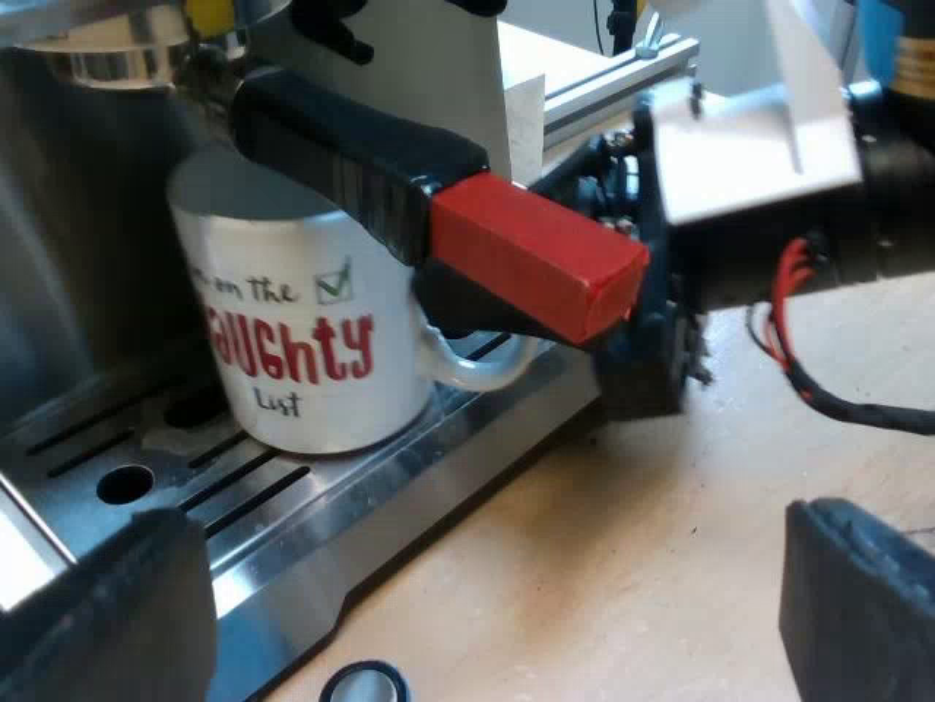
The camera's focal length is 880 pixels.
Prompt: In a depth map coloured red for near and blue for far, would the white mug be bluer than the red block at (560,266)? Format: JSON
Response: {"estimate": "yes"}

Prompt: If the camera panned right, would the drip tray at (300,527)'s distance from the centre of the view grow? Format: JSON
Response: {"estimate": "yes"}

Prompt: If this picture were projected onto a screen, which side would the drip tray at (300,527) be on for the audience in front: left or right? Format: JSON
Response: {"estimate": "left"}

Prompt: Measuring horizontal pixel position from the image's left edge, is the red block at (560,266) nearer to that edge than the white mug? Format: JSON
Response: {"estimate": "no"}

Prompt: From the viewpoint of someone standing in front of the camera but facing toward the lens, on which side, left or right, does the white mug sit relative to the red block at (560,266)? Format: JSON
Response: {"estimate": "right"}

